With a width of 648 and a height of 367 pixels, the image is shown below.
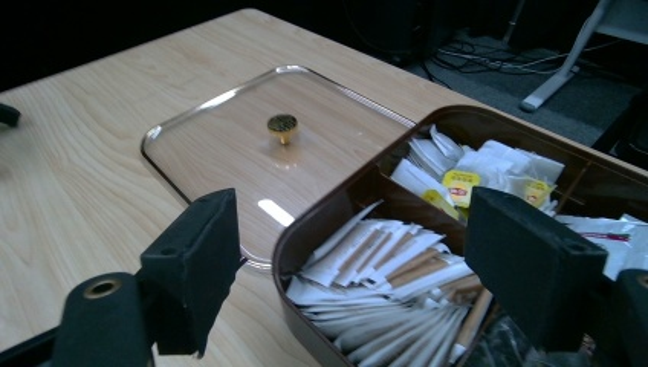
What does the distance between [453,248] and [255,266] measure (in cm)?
15.3

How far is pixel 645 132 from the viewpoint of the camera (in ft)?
2.422

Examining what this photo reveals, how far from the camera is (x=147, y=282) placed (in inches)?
2.57

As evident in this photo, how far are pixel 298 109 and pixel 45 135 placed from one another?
0.301m

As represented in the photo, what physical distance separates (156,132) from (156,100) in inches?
2.90

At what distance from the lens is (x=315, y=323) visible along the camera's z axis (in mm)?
189

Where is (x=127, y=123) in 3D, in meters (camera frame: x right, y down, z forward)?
(-0.238, -0.075, 0.403)

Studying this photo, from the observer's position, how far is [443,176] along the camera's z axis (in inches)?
11.01

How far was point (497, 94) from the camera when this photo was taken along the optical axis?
1.629m

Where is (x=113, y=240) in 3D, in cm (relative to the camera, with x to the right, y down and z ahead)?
(-18.3, 4.9, 28.8)

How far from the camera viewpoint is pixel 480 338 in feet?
0.619

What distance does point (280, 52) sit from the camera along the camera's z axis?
1.708 feet

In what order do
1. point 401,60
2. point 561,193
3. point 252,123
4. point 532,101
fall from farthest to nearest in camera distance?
point 401,60 → point 532,101 → point 252,123 → point 561,193

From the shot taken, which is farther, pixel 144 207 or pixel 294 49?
pixel 294 49

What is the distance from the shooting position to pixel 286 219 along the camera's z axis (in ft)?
0.991

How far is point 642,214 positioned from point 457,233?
163mm

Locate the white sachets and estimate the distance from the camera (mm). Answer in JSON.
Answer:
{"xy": [382, 268], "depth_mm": 228}
